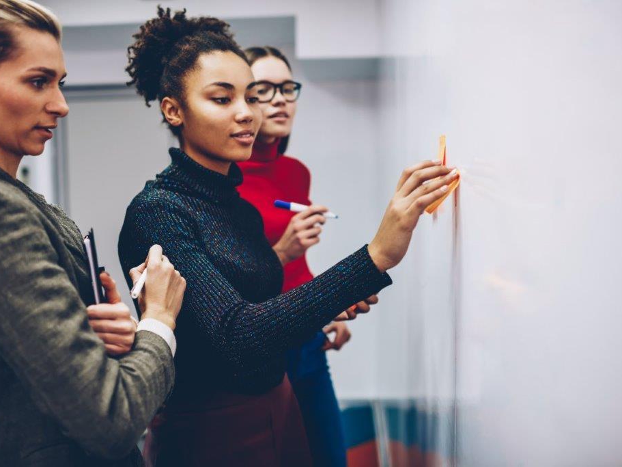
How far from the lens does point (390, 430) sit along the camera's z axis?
2.80 m

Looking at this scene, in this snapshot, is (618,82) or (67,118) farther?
(67,118)

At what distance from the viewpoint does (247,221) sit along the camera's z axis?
4.08 feet

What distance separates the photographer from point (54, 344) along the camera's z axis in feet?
2.19

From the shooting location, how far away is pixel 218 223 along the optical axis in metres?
1.12

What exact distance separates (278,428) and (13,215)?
0.66 meters

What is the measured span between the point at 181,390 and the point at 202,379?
0.05 meters

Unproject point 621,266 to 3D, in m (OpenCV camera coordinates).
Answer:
(0.27, 0.03, 0.55)

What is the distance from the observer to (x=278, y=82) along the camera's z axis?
191 cm

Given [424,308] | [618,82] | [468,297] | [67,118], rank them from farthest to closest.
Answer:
[67,118]
[424,308]
[468,297]
[618,82]

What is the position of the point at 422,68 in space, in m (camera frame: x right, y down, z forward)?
(0.26, -0.38, 1.49)

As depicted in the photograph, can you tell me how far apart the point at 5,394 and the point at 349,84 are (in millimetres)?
2901

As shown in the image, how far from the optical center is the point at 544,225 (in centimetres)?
66

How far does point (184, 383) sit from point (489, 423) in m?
0.51

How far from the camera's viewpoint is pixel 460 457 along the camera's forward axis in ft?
3.48

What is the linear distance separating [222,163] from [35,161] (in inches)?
109

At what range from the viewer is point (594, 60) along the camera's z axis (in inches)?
22.3

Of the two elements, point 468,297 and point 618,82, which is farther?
point 468,297

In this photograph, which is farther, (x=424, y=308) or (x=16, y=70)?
(x=424, y=308)

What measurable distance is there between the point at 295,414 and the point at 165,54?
0.73 metres

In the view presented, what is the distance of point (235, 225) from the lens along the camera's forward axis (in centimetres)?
117

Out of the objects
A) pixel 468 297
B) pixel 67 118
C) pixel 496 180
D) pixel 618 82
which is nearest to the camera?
pixel 618 82

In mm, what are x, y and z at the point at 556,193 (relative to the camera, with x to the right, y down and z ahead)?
(242, -39, 633)
